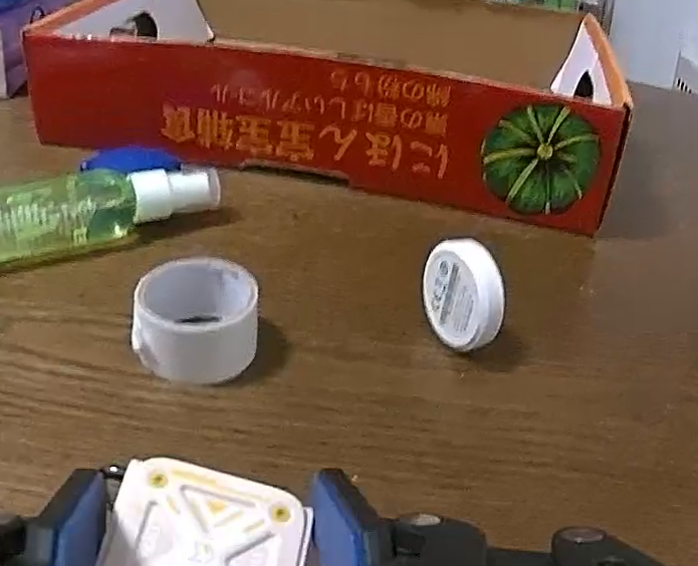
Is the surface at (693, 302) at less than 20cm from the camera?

no

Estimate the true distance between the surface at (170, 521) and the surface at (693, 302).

about 29.2cm

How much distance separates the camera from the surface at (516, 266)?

about 34.8cm

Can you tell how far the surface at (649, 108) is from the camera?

about 58.1cm

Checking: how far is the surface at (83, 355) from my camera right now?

about 26.7cm

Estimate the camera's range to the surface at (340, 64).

about 35.6cm

